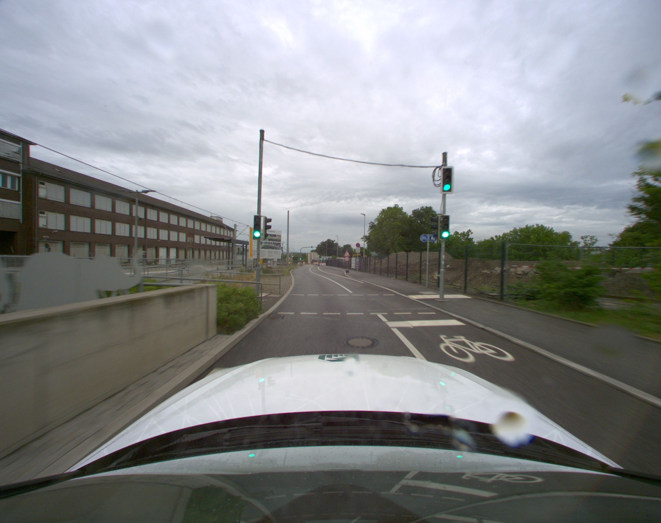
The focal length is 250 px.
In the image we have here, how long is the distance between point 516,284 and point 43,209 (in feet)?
191

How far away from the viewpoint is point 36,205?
35991 millimetres

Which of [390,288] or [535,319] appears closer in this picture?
[535,319]

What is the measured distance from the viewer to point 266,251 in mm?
25650

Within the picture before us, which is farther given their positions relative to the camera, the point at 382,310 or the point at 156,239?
the point at 156,239

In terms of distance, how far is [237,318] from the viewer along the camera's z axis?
5.26 metres

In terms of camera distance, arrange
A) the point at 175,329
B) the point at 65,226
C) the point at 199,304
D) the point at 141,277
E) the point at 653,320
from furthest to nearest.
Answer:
the point at 65,226
the point at 653,320
the point at 141,277
the point at 199,304
the point at 175,329

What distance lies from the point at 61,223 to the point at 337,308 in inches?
2138

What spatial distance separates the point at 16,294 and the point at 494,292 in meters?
13.8

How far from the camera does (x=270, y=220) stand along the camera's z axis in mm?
9544

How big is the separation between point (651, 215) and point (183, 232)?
83.8 meters

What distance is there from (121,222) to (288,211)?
36174mm

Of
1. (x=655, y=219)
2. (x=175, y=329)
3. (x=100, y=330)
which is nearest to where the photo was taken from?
(x=100, y=330)

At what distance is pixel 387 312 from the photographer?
7.25m

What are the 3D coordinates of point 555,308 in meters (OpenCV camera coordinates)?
(6.25, 1.36, 7.03)

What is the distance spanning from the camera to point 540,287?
7646mm

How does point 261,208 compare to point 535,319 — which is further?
point 261,208

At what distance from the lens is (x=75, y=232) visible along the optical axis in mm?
41338

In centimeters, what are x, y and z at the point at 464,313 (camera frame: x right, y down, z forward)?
(347, 142, 665)

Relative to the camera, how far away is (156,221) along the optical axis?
6027 centimetres

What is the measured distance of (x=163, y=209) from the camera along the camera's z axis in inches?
2465

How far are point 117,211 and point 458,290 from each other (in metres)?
63.2

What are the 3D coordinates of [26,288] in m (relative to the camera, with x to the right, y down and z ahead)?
(-6.03, 0.56, 4.84)
